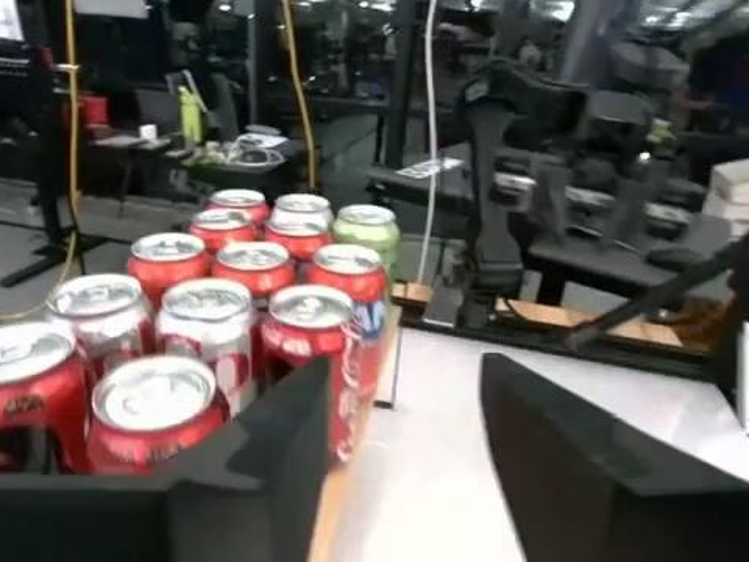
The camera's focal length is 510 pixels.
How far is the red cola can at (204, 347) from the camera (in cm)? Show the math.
True span ≈ 5.6 cm
Endpoints: (158, 348), (253, 346)
Span in the image = √((253 - 158)² + (348 - 346)²) = 95 px
Depth = focal length × true span / span in the image = 510 × 5.6 / 95 = 30.1 cm
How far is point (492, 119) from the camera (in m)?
0.75
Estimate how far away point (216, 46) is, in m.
3.26
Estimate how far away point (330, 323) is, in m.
0.30
